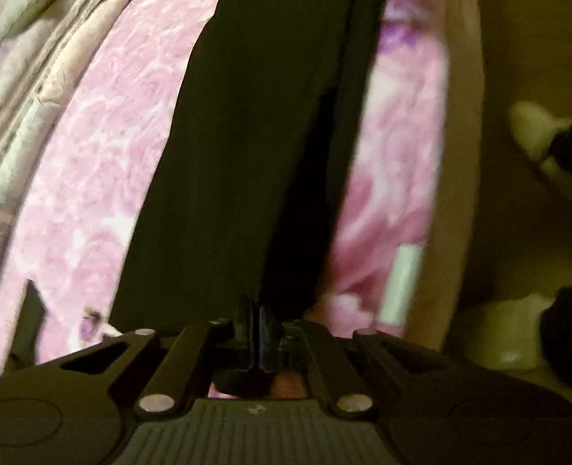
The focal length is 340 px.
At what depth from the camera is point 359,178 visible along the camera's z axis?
0.205 meters

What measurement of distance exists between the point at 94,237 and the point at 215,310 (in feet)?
0.759

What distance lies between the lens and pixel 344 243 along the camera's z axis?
19.7 cm

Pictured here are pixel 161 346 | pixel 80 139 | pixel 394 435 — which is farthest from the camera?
pixel 80 139

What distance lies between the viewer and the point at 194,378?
0.076m

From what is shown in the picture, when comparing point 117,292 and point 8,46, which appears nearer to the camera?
point 117,292

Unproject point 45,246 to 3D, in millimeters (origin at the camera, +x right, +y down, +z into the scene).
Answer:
(-365, 19, 433)

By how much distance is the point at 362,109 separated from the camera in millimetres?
220

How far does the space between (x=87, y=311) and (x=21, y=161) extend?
487mm

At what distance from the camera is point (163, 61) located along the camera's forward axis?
417mm

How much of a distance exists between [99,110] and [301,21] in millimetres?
374

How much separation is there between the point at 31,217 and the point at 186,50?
412 millimetres

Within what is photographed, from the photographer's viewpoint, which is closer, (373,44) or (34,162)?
(373,44)

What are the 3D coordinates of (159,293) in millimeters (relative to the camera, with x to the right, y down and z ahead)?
(-101, 49, 262)

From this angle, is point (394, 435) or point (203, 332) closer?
point (394, 435)

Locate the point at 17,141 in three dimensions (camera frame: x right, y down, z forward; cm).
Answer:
(-57.1, -20.1, 55.4)

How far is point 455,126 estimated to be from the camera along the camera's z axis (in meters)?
0.203

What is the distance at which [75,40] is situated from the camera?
0.591 m

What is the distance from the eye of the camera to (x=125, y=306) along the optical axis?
28.5 centimetres

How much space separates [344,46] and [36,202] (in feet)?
1.887

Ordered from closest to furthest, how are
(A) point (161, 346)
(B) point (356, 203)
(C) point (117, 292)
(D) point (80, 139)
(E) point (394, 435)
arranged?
(E) point (394, 435), (A) point (161, 346), (B) point (356, 203), (C) point (117, 292), (D) point (80, 139)

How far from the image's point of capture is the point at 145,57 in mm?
459

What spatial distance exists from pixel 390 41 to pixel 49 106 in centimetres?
70.9
